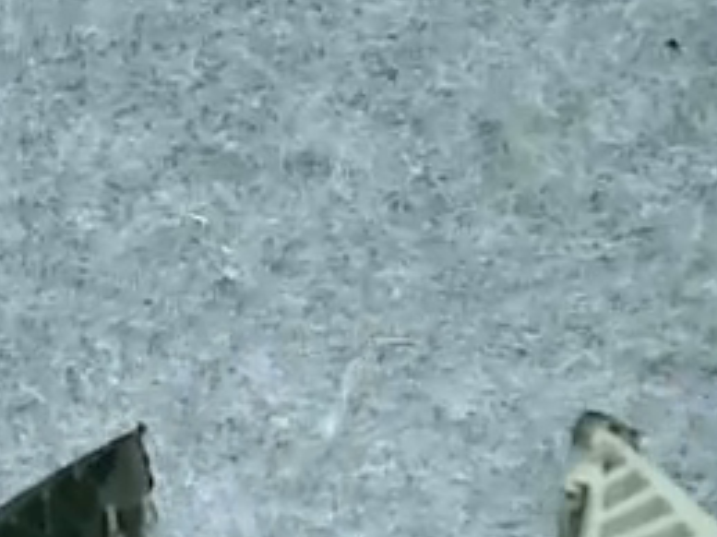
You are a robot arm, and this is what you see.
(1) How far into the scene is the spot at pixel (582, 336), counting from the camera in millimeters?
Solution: 190 mm.
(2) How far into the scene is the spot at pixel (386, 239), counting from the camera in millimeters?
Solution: 188 mm.
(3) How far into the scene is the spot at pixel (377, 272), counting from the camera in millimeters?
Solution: 189 mm.
